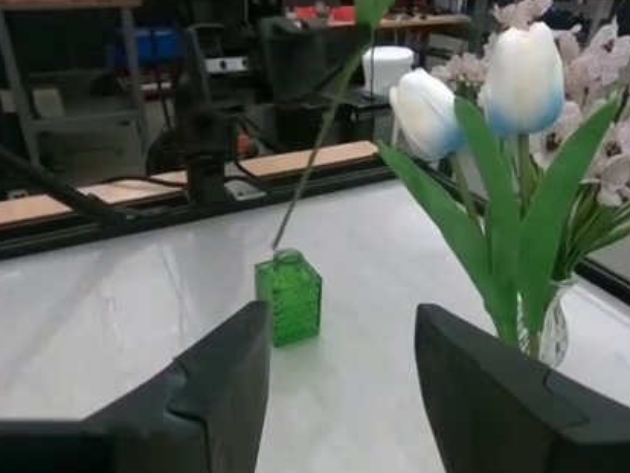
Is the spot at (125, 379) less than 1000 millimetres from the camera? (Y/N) Y
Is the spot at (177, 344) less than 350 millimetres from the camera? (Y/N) N
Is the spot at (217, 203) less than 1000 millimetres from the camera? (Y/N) Y
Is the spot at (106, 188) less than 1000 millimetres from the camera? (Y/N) Y
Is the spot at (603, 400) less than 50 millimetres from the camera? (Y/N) N
